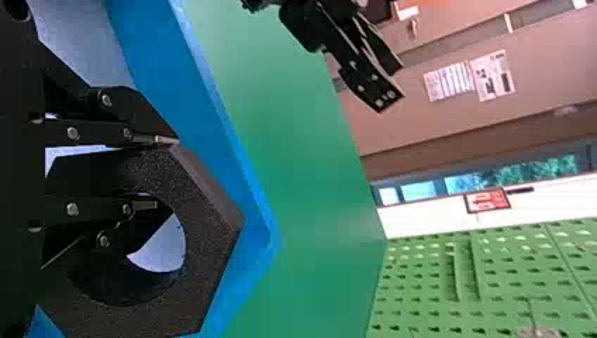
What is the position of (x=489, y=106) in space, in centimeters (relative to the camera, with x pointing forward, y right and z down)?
(210.8, 132.4, -45.8)

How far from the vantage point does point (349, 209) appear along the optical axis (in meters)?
0.926

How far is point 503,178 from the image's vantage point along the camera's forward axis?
11.391 ft

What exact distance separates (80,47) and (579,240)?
3.861ft

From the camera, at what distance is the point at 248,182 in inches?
14.42

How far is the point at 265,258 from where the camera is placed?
14.33 inches

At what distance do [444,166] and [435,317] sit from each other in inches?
75.00

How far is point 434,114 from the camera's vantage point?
2.279 metres

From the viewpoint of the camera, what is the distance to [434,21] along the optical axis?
2.120 meters

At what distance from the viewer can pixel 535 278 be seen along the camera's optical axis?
77.7 cm

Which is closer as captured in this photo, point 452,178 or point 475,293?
point 475,293

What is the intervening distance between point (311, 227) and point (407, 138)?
1.967m

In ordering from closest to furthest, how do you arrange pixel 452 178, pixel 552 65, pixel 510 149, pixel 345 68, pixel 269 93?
pixel 345 68 → pixel 269 93 → pixel 552 65 → pixel 510 149 → pixel 452 178

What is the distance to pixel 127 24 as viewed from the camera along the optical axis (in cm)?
35.1

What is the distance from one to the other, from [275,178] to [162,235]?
0.288m

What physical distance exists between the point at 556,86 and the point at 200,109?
2399mm

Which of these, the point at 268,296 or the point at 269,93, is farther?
the point at 269,93

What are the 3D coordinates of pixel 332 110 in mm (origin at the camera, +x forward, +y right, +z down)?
(1003, 109, -202)

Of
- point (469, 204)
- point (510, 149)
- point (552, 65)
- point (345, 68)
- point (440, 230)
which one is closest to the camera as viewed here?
point (345, 68)

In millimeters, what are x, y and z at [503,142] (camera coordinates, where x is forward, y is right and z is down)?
(2206, 1488, -211)

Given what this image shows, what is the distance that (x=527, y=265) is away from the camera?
82.3 cm

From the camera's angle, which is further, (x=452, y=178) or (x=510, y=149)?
(x=452, y=178)

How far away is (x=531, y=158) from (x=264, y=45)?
3465 millimetres
